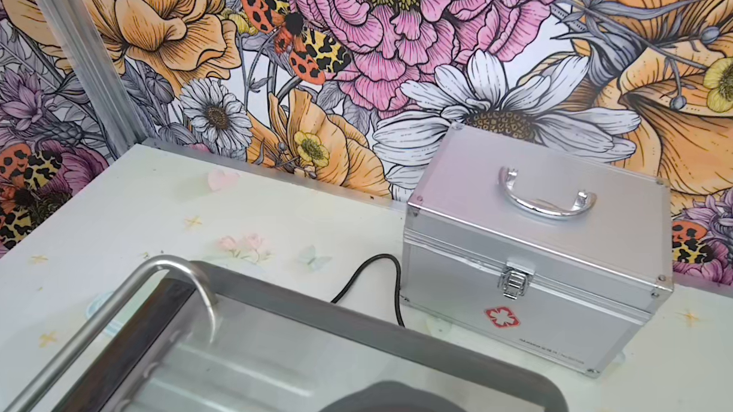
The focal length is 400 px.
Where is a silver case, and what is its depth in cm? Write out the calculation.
Pixel: (595, 260)
Edge pixels: (412, 195), (668, 295)
Apparent span = sqrt((668 - 412)^2 + (295 - 195)^2) = 275 px
Physical span: about 25.5 cm
Depth = focal length * physical span / apparent span = 400 * 25.5 / 275 = 37.1 cm
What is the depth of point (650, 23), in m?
0.412
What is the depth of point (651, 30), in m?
0.416
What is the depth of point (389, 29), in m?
0.489
